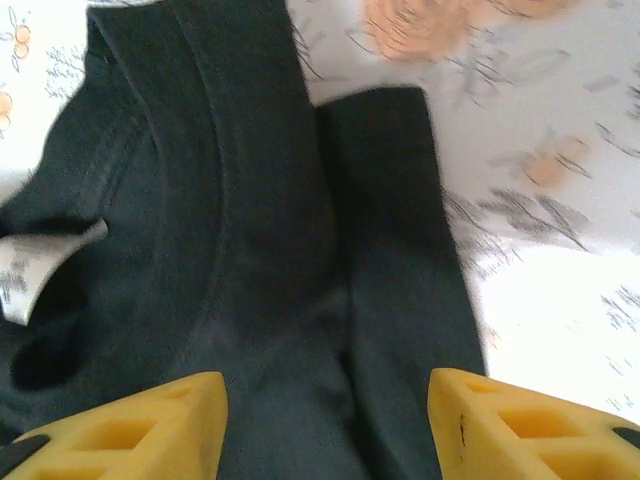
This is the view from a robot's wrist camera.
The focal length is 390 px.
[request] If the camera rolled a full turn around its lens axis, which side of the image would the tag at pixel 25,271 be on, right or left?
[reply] Left.
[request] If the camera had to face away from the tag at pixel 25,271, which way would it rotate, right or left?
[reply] Right.
